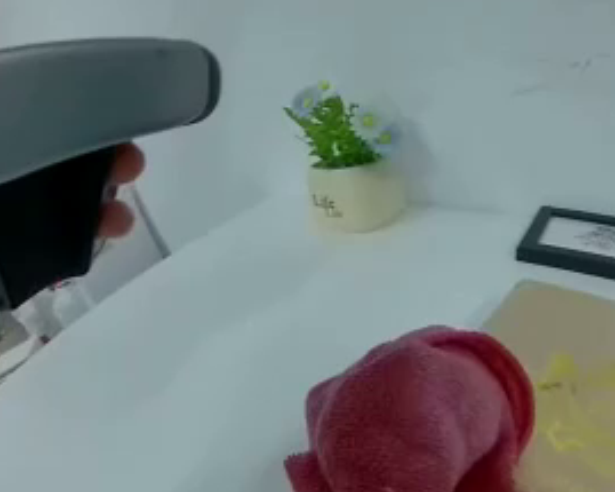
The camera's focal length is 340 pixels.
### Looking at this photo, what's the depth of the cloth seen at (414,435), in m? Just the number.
0.076

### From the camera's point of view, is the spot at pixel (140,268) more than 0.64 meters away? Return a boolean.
true

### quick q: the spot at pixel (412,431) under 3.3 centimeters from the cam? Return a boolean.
false

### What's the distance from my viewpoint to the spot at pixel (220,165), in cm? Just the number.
74.0

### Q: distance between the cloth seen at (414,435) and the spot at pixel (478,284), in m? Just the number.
0.222

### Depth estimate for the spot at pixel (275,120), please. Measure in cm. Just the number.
57.4

